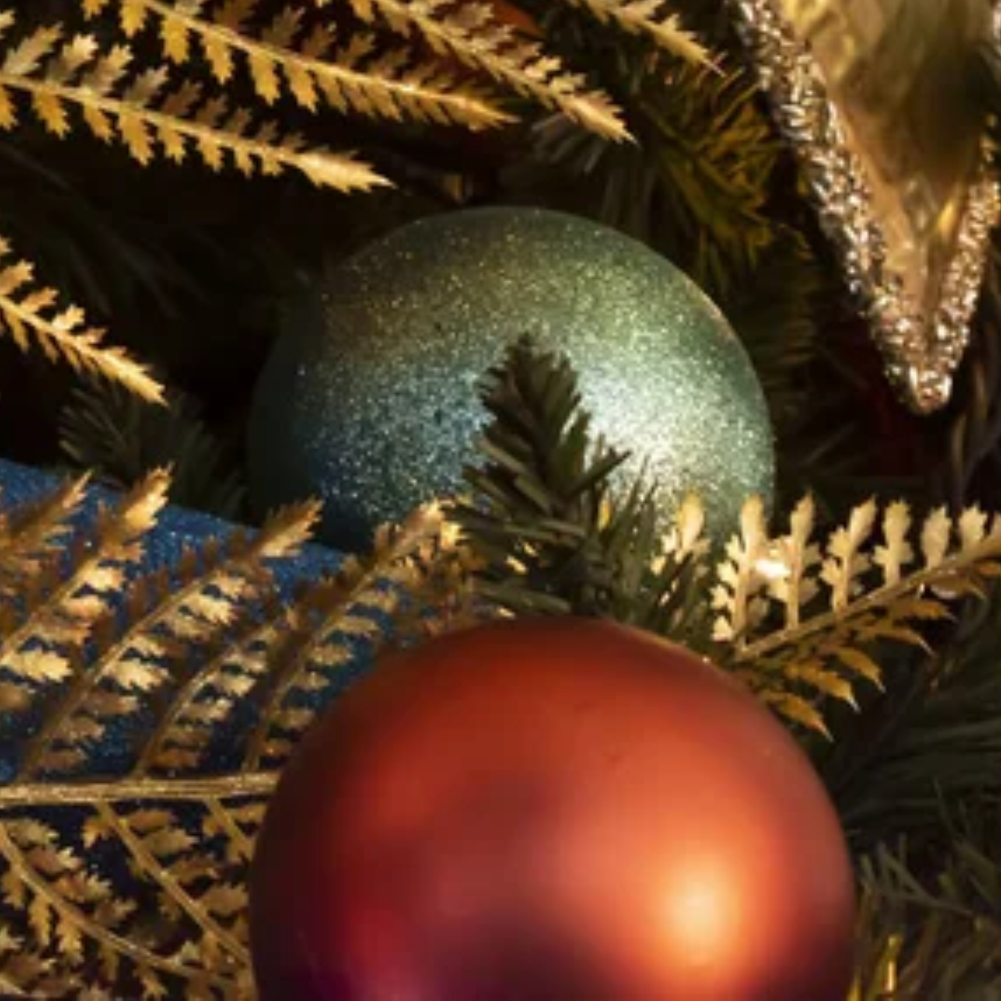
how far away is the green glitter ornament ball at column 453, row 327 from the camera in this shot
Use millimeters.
Estimated at 515 mm.
